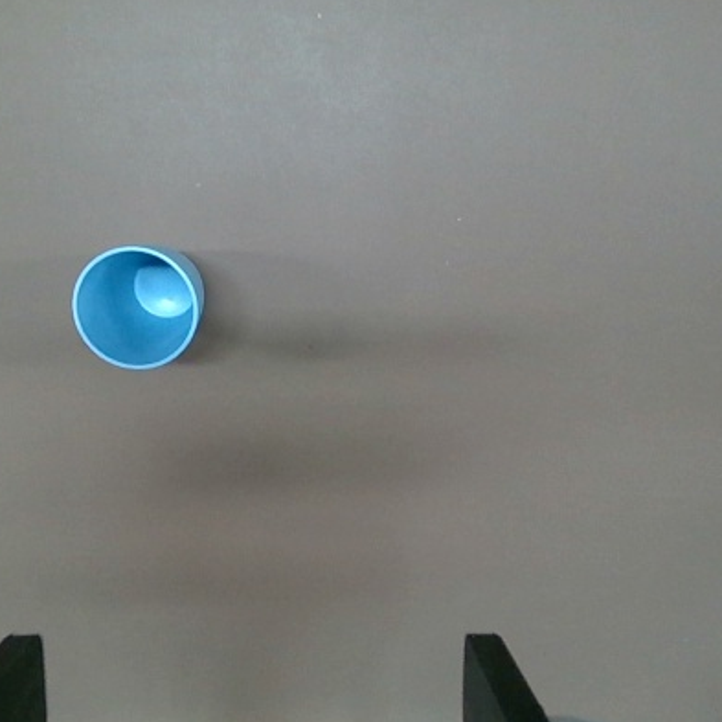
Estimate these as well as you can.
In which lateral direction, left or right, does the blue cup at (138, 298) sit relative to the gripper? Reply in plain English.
To center on the blue cup at (138, 298), the arm must translate left.
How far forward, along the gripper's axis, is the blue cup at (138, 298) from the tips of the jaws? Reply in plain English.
Ignoring sideways offset, the blue cup at (138, 298) is ahead of the fingertips along the gripper's pointing direction by 0.386 m.
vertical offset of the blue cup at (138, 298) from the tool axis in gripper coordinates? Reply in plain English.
The TCP, moving up or down in the gripper's own frame to center on the blue cup at (138, 298), needs to go 0.091 m up.
